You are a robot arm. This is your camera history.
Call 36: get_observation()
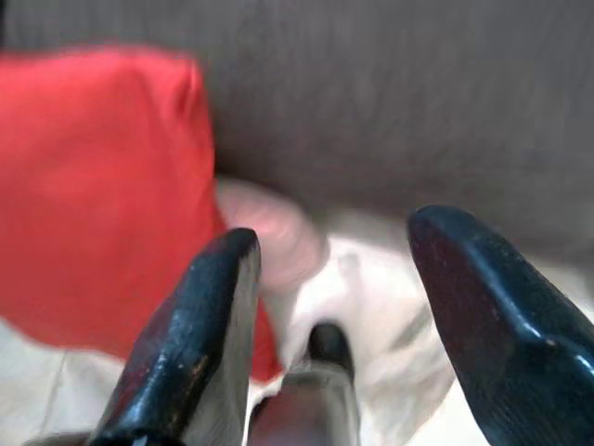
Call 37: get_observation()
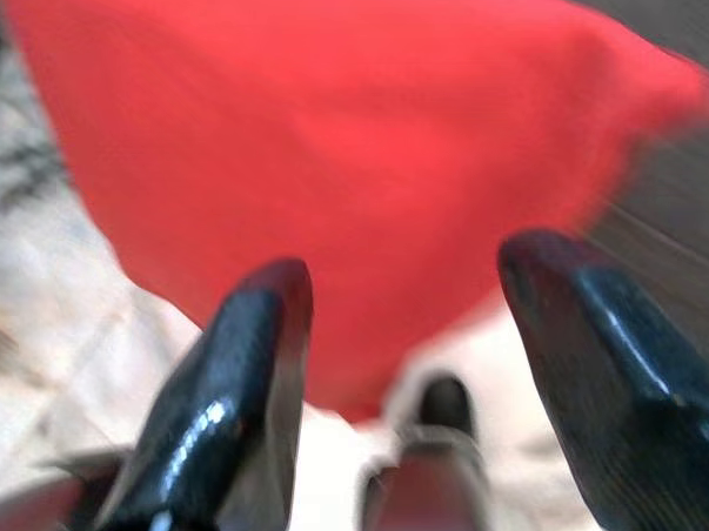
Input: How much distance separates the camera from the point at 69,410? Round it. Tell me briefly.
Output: It's 0.78m away.
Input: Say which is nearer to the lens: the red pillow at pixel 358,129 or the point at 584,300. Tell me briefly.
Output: The point at 584,300 sits closer.
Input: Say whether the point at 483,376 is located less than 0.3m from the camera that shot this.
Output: Nope.
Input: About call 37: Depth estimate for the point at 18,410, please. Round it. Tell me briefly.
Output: Close to 0.80m.
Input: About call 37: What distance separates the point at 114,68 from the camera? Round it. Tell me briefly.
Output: The depth is 0.27m.
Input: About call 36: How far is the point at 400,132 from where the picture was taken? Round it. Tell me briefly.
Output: Roughly 0.26m.
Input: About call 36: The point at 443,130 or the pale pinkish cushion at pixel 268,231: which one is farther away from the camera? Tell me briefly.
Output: The pale pinkish cushion at pixel 268,231 is deeper.
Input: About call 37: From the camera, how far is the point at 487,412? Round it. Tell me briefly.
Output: I'd say 0.63m.
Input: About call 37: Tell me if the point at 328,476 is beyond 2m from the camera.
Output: Nope.
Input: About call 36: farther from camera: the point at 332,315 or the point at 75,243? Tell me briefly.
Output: The point at 332,315.
